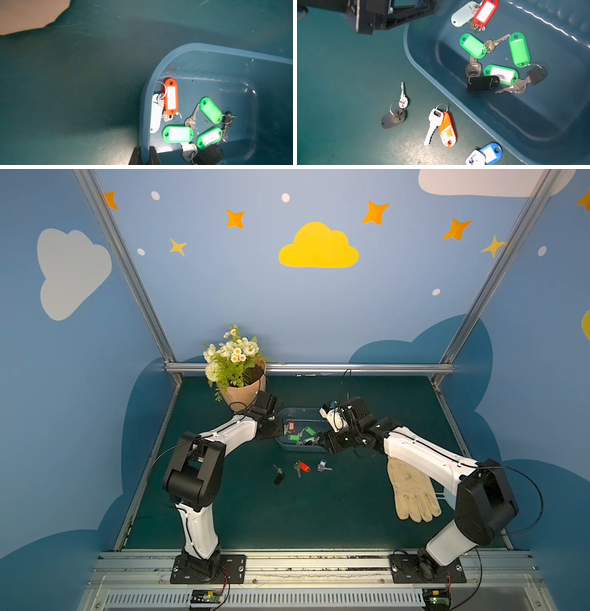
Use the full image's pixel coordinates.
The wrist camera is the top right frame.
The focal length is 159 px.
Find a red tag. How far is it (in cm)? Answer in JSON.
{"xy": [486, 11], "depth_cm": 24.5}
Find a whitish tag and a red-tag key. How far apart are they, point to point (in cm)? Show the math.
Whitish tag: at (461, 17), depth ~ 25.2 cm
Red-tag key: at (446, 129), depth ~ 23.6 cm
Difference in the image plane ~ 16.3 cm
Depth difference = 25.2 - 23.6 = 1.6 cm
Distance = sqrt(difference in the image plane**2 + depth difference**2) = sqrt(16.3**2 + 1.6**2) = 16.4 cm
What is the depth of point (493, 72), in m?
0.230
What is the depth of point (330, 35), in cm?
33.3
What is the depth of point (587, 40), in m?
0.205
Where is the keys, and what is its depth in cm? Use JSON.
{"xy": [490, 46], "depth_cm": 23.9}
